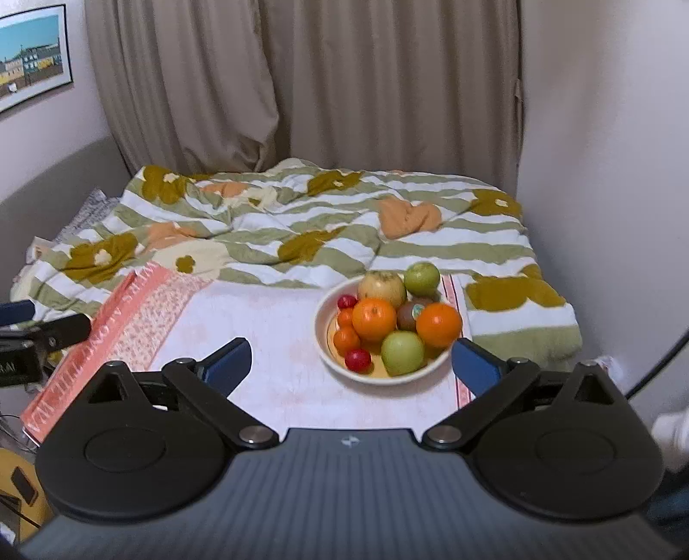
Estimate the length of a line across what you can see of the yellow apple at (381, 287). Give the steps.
Actual size ~ 6.8 cm
Edges: (360, 282), (406, 293)
Size in the image = sqrt((406 - 360)**2 + (293 - 282)**2) = 47 px
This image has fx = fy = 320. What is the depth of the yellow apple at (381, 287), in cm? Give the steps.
Depth = focal length * actual size / size in the image = 320 * 6.8 / 47 = 46.3 cm
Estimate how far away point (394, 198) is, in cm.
107.6
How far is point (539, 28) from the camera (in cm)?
77.3
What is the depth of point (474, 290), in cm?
66.1
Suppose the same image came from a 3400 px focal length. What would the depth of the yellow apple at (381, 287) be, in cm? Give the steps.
Depth = focal length * actual size / size in the image = 3400 * 6.8 / 47 = 491.9 cm
